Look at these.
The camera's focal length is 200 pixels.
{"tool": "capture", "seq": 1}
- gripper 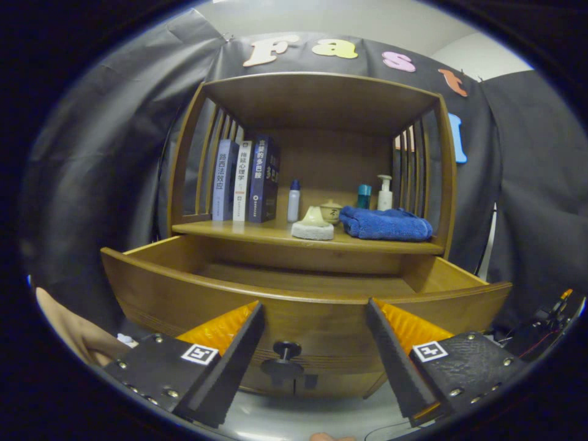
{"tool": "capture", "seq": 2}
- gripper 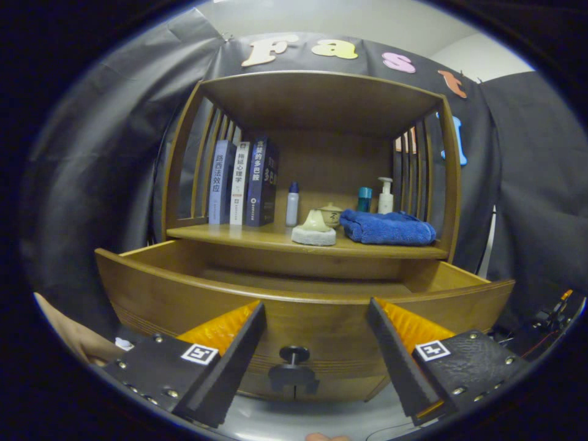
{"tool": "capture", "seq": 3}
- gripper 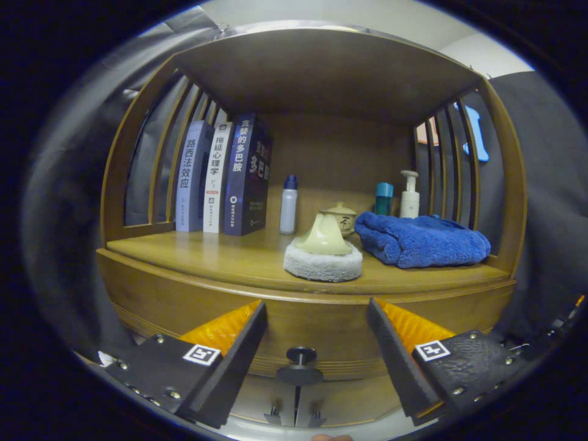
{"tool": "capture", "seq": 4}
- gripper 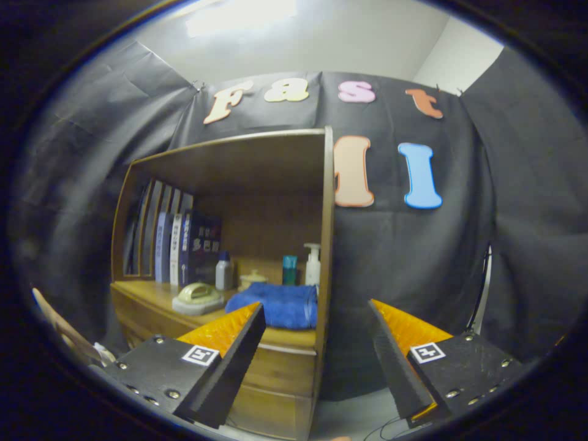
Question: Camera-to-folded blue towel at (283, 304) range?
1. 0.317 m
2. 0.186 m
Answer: 1

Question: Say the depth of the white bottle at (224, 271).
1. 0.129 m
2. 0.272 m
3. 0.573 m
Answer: 3

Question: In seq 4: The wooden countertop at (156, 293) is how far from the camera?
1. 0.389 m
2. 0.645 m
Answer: 1

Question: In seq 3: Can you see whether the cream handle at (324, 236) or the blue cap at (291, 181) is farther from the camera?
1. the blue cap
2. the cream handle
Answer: 1

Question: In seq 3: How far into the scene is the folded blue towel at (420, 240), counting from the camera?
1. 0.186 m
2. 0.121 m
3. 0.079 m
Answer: 1

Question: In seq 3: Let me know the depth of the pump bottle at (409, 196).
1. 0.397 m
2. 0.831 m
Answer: 1

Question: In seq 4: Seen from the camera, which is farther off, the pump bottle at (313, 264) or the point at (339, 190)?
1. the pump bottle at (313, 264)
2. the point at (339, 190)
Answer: 2

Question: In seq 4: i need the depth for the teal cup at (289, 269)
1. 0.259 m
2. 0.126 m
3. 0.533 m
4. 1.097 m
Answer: 3

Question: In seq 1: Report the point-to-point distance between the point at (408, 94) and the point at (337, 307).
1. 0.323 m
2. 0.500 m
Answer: 2

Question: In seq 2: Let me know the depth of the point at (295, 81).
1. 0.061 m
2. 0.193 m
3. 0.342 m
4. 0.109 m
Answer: 3

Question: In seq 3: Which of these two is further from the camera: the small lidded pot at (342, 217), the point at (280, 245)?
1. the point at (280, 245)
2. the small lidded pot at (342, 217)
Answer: 2

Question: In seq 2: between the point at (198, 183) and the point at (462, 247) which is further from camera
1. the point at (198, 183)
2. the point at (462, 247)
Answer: 2

